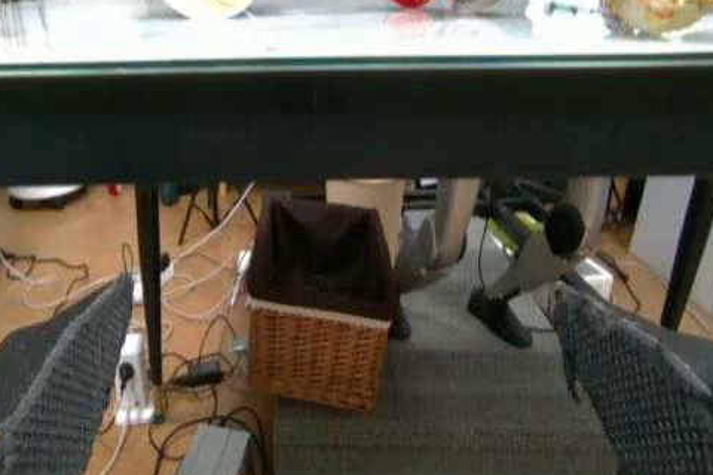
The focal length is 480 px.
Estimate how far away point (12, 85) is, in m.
0.211
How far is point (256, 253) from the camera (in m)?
1.084
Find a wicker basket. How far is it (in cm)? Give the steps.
Location: (311, 355)
Edge pixels: (250, 344), (381, 367)
Apparent size = sqrt((381 - 250)**2 + (367 - 344)**2) = 133 px
Real size ~ 28.5 cm
Distance = focal length * real size / apparent size = 480 * 28.5 / 133 = 102.9 cm
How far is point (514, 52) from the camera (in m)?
0.207
